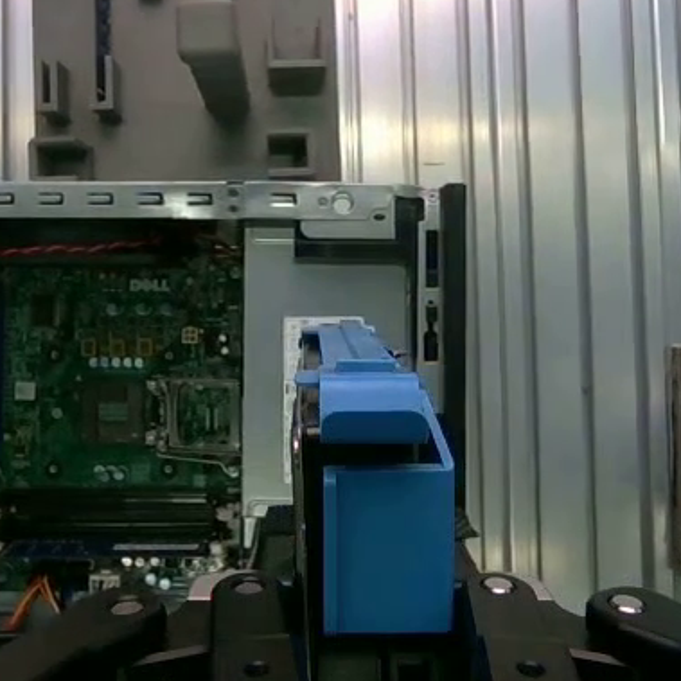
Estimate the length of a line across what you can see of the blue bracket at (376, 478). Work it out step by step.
True span ~ 2.1 cm
Endpoints: (322, 484), (453, 470)
Apparent span = sqrt((453 - 322)**2 + (484 - 470)**2) = 132 px
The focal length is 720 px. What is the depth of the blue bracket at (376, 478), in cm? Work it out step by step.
Depth = focal length * true span / apparent span = 720 * 2.1 / 132 = 11.5 cm
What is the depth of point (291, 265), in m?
0.336
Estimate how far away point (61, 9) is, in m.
0.489
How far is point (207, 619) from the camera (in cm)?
11.1
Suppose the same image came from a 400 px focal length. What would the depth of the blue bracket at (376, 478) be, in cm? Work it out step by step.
Depth = focal length * true span / apparent span = 400 * 2.1 / 132 = 6.4 cm
